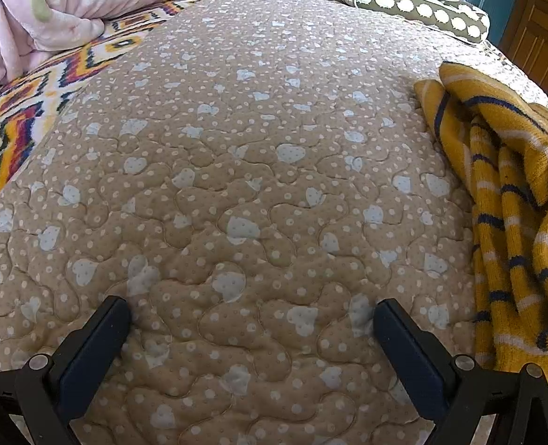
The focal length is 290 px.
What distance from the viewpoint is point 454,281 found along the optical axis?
12.5 cm

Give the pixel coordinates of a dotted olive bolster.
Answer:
(410, 5)

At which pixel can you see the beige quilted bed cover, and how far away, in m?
[236, 164], 0.151 m

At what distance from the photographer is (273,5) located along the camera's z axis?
388mm

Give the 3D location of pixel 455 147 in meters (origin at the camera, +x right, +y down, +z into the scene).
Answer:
(0.125, -0.050, 0.165)

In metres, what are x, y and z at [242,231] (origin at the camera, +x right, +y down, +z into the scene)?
(-0.014, 0.004, 0.127)

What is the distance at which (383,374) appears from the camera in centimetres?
9.6

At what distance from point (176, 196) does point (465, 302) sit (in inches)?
6.08

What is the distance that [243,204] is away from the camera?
0.136m

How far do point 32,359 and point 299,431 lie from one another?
0.299 feet

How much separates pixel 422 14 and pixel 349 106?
570mm

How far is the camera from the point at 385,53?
0.999 ft

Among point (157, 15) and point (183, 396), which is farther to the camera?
point (157, 15)

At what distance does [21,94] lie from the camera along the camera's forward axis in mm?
195

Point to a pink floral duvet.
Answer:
[2, 5]

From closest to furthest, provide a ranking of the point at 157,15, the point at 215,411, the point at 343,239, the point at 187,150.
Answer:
the point at 215,411 → the point at 343,239 → the point at 187,150 → the point at 157,15

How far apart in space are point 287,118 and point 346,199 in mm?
72

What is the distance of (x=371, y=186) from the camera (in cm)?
15.4

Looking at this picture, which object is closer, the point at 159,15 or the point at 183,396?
the point at 183,396

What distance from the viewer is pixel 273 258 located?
122 mm
